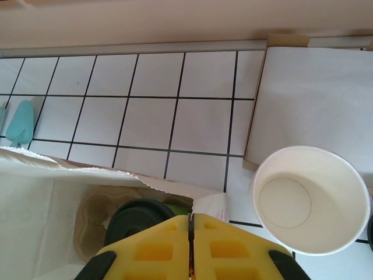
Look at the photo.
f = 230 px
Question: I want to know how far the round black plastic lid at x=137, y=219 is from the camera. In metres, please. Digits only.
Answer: 0.224

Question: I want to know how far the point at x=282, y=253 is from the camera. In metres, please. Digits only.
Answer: 0.061

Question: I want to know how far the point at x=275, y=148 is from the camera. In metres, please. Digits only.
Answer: 0.329

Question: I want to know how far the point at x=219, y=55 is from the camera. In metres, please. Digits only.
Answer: 0.429

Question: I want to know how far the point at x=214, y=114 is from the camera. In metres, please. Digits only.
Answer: 0.396

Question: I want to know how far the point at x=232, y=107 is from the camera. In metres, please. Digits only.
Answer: 0.393

